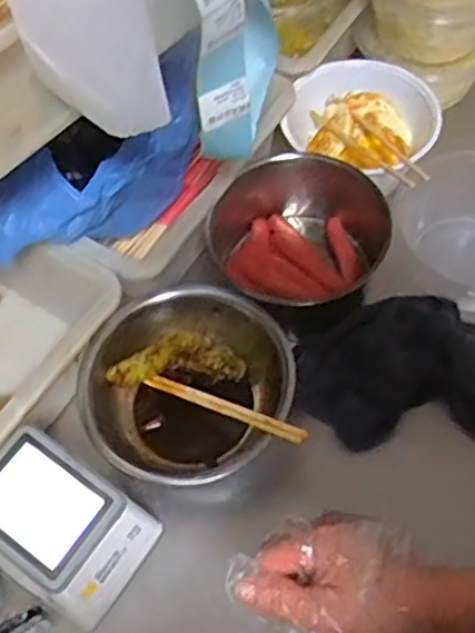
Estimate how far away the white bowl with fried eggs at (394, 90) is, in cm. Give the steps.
Opposite edges: (288, 110), (442, 126)
True span ≈ 16.9 cm
Span in pixels = √((442 - 288)² + (126 - 110)²) = 155 px
Focal length ≈ 740 px
Distance = focal length · true span / span in pixels = 740 · 16.9 / 155 = 80.7 cm
